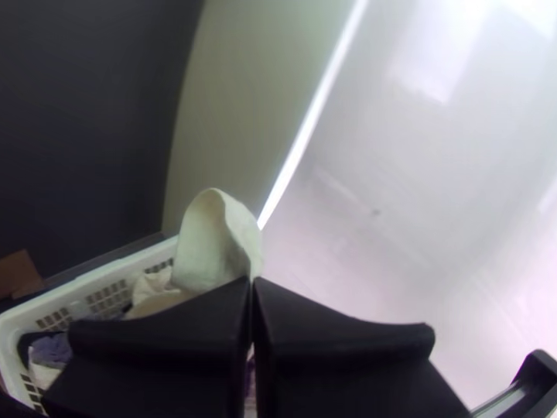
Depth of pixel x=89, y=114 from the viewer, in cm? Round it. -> approx. 72 cm
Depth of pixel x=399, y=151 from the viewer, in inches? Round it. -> approx. 21 in
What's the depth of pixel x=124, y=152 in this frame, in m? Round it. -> approx. 0.93 m
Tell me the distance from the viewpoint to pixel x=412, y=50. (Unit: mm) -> approx. 431 mm
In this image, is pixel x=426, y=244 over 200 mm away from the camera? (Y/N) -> Y
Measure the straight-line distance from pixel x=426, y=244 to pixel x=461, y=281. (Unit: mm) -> approx. 133 mm
